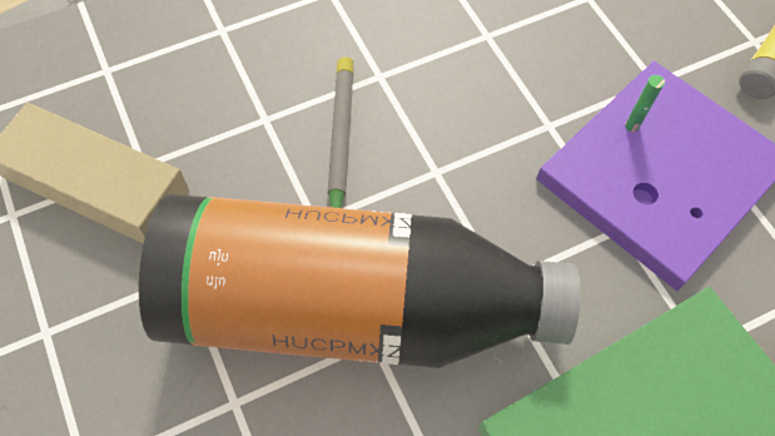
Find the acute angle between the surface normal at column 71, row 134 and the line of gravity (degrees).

0

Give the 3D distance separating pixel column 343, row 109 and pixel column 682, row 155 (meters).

0.15

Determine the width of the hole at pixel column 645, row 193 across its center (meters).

0.01

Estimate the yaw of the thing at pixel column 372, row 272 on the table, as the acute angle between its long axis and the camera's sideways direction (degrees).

5

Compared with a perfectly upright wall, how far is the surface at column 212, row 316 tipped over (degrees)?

34

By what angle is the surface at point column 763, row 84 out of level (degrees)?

89

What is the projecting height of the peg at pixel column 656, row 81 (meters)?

0.03

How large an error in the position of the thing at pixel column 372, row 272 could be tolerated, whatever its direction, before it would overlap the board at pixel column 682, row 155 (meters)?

0.04

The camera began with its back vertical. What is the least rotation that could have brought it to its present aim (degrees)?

63

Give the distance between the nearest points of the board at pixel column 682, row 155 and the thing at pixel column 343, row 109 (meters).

0.08

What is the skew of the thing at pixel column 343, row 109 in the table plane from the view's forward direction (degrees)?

0

